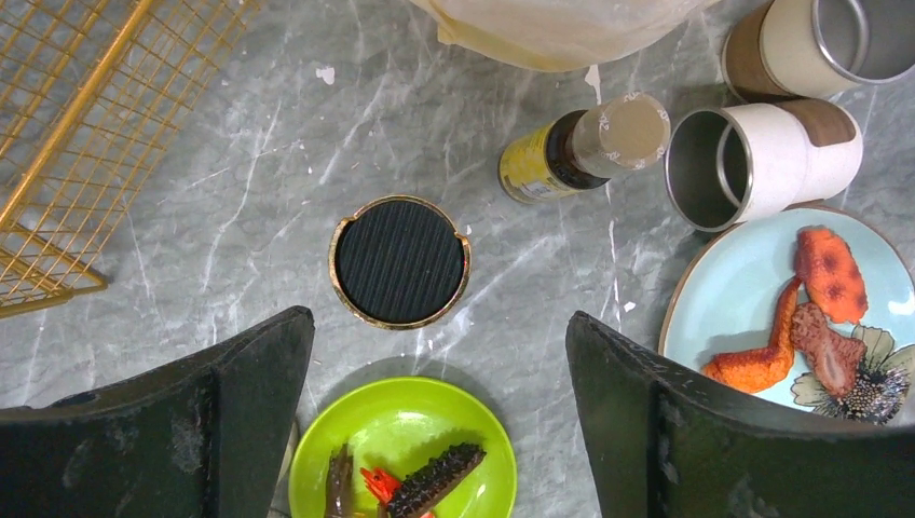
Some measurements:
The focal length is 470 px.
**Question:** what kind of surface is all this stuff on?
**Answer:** it's a grey surface with a white-veined marble look.

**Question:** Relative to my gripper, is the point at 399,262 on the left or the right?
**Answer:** From what I can see, left.

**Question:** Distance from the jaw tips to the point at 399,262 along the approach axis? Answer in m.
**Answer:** About 0.009 m along the axis.

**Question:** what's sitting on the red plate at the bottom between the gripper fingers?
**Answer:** that plate is bright green, not red

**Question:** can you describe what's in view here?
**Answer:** two dark gripper fingers reach in over a tabletop, with a round ridged black piece with a gold rim near the middle and a gold wire basket at the left. a bottle with a yellow label and two pale metal-lined cups are toward the upper right, and a pale, translucent item hangs in at the top. below them are a light blue plate and a green dish, each holding food-like pieces.

